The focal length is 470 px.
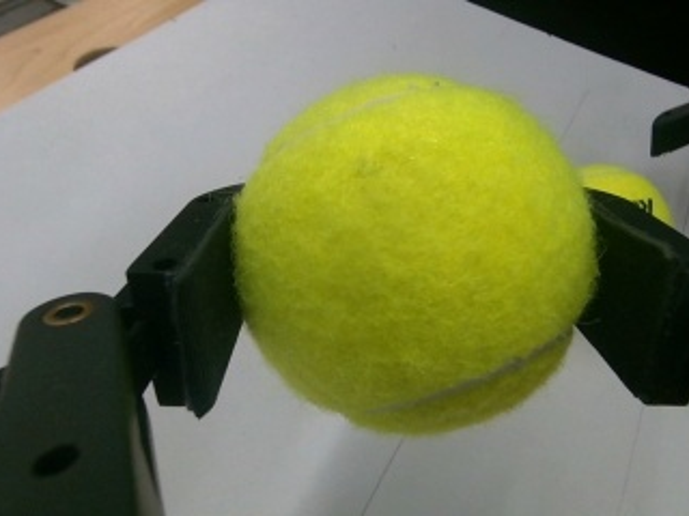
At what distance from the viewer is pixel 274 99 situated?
322 mm

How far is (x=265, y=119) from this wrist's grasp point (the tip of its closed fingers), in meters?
0.229

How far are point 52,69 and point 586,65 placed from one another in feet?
1.391

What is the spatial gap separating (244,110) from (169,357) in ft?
0.873

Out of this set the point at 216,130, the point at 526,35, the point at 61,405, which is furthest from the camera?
the point at 526,35

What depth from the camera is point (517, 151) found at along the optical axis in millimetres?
60

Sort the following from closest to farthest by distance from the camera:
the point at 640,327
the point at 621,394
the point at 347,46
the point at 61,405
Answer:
1. the point at 61,405
2. the point at 640,327
3. the point at 621,394
4. the point at 347,46

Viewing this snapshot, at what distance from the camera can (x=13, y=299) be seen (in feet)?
0.732

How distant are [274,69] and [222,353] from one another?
0.984ft

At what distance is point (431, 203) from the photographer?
5.6cm

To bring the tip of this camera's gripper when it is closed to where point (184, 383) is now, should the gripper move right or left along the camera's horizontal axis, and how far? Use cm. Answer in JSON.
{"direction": "left", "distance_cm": 3.7}

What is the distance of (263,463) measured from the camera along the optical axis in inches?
7.46

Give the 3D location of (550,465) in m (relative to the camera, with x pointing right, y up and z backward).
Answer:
(0.089, -0.090, -0.196)

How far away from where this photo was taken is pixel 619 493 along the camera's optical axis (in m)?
0.190

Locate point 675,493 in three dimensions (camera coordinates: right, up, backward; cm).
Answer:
(14.3, -10.2, -19.2)

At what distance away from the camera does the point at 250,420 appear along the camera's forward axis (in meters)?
0.199

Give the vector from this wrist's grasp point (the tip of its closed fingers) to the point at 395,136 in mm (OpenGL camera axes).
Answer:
(-5, 11, 48)

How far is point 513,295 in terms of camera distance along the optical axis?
0.187 feet

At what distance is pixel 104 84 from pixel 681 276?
13.61 inches

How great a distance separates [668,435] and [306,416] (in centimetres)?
16.7

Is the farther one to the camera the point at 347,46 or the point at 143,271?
the point at 347,46

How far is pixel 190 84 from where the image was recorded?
32.4 centimetres

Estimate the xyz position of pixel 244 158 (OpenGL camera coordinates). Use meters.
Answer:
(-0.060, 0.061, -0.287)

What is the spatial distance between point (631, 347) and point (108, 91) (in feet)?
1.099

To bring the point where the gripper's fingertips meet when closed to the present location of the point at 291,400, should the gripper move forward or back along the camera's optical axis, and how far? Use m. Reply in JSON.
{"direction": "forward", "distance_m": 0.098}

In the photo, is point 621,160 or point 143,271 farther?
point 621,160

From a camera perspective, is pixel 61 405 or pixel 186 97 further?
pixel 186 97
